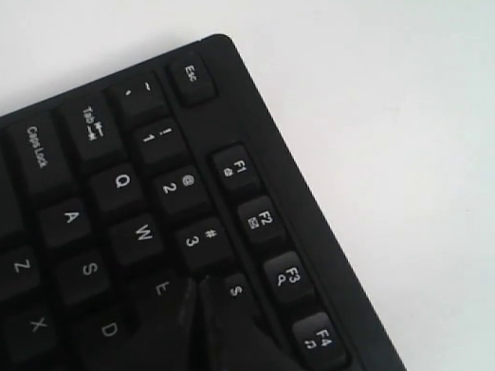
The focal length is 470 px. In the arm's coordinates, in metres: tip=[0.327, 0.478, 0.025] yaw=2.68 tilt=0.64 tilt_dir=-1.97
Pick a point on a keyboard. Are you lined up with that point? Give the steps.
Keyboard: at (46, 223)
Where the gripper would land if lowered straight down: (197, 337)
Error right in the image: about -0.047 m
Error up in the image: about 0.035 m
Image right, in the arm's axes = (cos(yaw), sin(yaw)) = (cos(2.68), sin(2.68)) = (-0.895, 0.445)
Image up, in the arm's axes = (-sin(yaw), cos(yaw)) = (-0.445, -0.895)
Move = error right * image right + error up * image up = -0.047 * (-0.895, 0.445) + 0.035 * (-0.445, -0.895) = (0.026, -0.052) m
Target = tip + move = (0.327, 0.478) + (0.026, -0.052) = (0.353, 0.426) m
Distance to move = sqrt(0.026^2 + (-0.052)^2) = 0.058 m
Lined up (within 0.02 m)? 0.058 >= 0.02, so no
